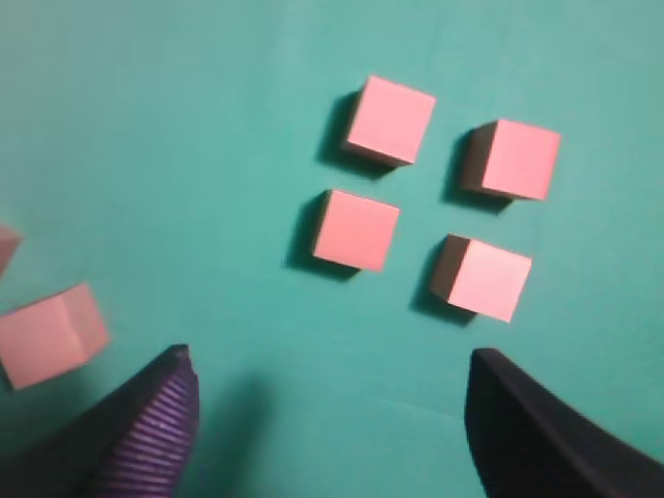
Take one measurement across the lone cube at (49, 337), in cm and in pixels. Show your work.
True size ~ 3.1 cm
Edges: (36, 301), (63, 371)
Size in pixels = sqrt((63 - 36)**2 + (371 - 301)**2) = 75 px
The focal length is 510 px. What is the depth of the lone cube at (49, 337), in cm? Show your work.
Distance = focal length * true size / size in pixels = 510 * 3.1 / 75 = 21.1 cm
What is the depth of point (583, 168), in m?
0.256
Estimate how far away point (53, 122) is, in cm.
22.8
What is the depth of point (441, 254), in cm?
24.7
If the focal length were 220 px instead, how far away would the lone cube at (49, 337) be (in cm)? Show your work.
Distance = focal length * true size / size in pixels = 220 * 3.1 / 75 = 9.1 cm
